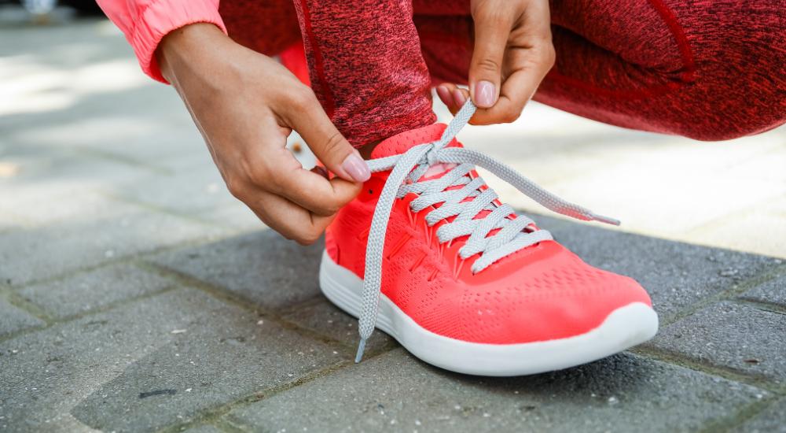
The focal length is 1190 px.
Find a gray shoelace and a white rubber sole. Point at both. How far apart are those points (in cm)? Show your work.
Gray shoelace: at (453, 207), depth ≈ 84.9 cm
White rubber sole: at (484, 353), depth ≈ 79.0 cm
Gap across the image ≈ 9.9 cm
Depth gap = 84.9 - 79.0 = 5.9 cm
Distance = √(gap across the image² + depth gap²) = √(9.9² + 5.9²) = 11.5 cm
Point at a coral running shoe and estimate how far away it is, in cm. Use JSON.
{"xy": [472, 267], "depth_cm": 82.1}
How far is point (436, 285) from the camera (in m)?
0.838
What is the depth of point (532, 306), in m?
0.782
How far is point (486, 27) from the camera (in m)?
0.873
